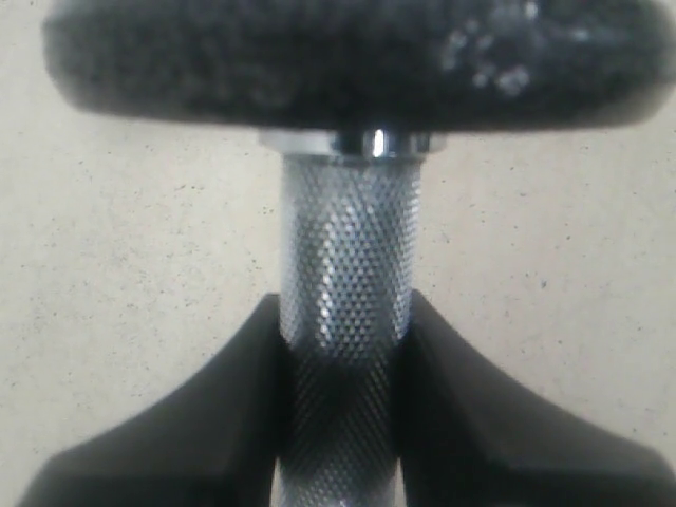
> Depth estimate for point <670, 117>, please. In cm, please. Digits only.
20.8
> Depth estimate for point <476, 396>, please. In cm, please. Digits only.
7.9
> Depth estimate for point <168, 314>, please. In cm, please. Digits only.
23.7
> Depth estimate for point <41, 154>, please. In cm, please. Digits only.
29.0
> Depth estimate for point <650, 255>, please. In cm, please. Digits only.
19.5
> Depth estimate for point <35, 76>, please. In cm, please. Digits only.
31.3
